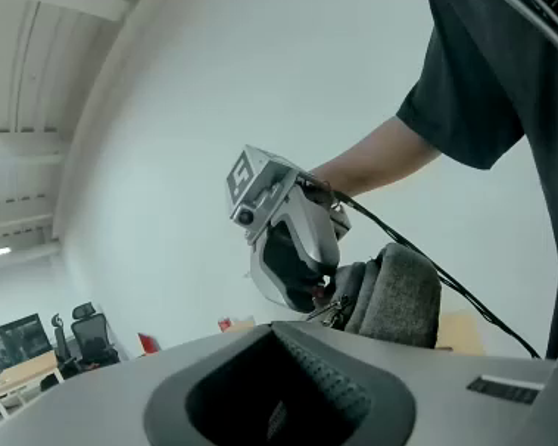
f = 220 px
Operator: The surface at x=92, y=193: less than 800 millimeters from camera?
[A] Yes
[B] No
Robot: B
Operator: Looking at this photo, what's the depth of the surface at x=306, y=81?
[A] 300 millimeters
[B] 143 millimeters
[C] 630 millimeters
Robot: C
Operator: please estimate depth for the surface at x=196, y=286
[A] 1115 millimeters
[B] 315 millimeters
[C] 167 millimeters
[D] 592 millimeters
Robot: A
